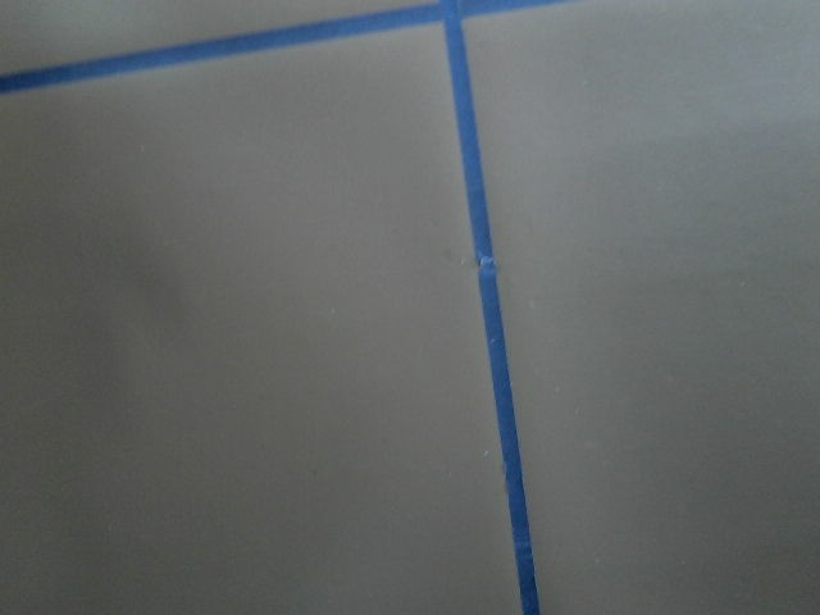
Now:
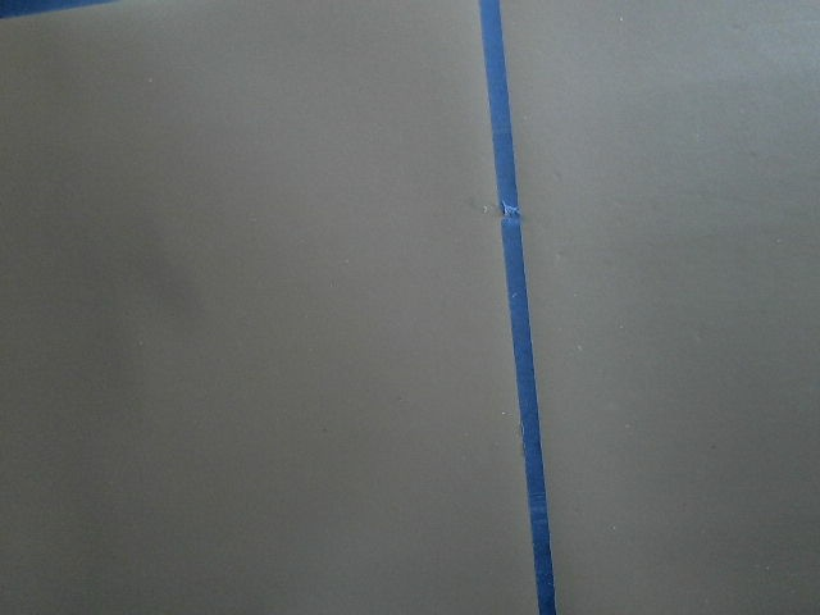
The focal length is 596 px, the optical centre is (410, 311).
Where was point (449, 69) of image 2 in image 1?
[424, 133]
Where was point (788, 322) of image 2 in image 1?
[755, 361]
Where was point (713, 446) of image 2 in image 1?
[688, 481]
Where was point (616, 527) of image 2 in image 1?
[598, 560]
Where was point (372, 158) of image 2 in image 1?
[355, 216]
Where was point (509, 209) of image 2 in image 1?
[484, 260]
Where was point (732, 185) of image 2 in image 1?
[695, 233]
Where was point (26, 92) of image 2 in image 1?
[31, 163]
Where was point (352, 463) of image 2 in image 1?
[343, 503]
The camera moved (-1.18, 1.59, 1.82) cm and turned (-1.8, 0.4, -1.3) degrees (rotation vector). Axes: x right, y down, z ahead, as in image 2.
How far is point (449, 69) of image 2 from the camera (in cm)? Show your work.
In image 1: (424, 133)
Lens distortion: small
Corrected for the turn = (424, 133) rotated by (1.8, -0.4, 1.3) degrees = (424, 113)
Shift in y = 113 - 69 = 44 px
Pixels from centre = 113 - 311 = -198 px
Depth = (focal length * move down - pixels from centre * move ahead) / shift = (596 * 1.59 - (-198) * 1.82) / 44 = (947.64 - (-360.36)) / 44 = 1308 / 44 = 29.7 cm
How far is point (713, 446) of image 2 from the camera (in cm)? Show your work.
In image 1: (688, 481)
Lens distortion: small
Corrected for the turn = (688, 481) rotated by (1.8, -0.4, 1.3) degrees = (677, 467)
Shift in x = 677 - 713 = -36 px
Pixels from centre = 677 - 410 = 267 px
Depth = (focal length * move right - pixels from centre * move ahead) / shift = (596 * (-1.18) - 267 * 1.82) / (-36) = (-703.28 - 485.94) / (-36) = -1189.22 / (-36) = 33.0 cm
